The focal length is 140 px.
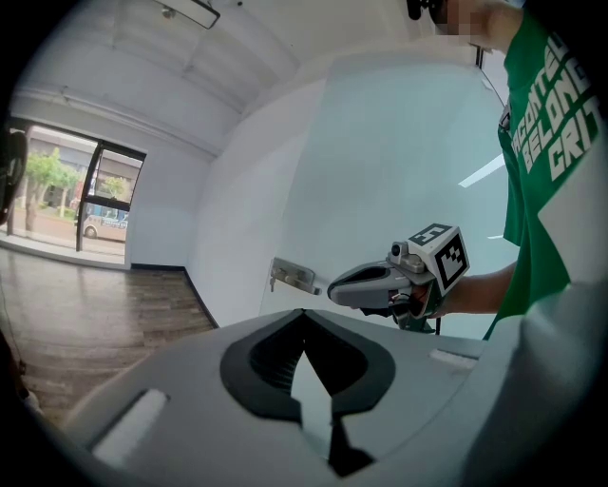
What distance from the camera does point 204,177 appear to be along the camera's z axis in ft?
6.36

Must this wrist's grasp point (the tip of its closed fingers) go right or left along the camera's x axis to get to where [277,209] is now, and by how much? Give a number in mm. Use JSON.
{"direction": "left", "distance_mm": 181}

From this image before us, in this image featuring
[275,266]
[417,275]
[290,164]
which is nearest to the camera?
[417,275]

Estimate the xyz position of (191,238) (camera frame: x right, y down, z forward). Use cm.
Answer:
(-179.6, -4.2, 195.6)

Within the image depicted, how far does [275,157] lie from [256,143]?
0.51 meters

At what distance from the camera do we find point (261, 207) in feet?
3.40

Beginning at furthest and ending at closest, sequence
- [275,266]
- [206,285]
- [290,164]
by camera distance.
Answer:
[206,285] > [290,164] > [275,266]

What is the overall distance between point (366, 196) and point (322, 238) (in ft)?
0.59

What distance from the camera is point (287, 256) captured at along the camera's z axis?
49.4 cm

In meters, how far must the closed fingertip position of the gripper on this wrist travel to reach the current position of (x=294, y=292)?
0.36

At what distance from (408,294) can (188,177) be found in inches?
105.71

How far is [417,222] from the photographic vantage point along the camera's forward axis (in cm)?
31.0

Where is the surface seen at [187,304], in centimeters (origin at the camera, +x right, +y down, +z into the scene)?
(-136.6, 75.4, 133.5)

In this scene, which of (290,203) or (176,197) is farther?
(176,197)

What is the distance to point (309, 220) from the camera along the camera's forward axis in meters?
0.47

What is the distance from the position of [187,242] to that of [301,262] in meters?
2.42

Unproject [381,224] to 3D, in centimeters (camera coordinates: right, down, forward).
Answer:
(21.1, -4.6, 36.1)

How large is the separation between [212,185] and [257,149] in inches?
38.52

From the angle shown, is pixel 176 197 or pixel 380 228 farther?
pixel 176 197

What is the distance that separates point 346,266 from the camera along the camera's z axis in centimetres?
39.6

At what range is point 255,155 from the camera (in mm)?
1249

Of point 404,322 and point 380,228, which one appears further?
point 380,228

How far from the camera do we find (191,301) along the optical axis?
4.619ft

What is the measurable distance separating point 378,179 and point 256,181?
1.05 metres

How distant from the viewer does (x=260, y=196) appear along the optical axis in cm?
106.7

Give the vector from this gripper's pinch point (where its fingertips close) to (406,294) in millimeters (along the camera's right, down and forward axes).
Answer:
(105, 6, 23)

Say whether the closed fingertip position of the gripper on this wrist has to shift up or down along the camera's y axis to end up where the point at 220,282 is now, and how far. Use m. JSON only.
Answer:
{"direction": "down", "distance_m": 0.341}
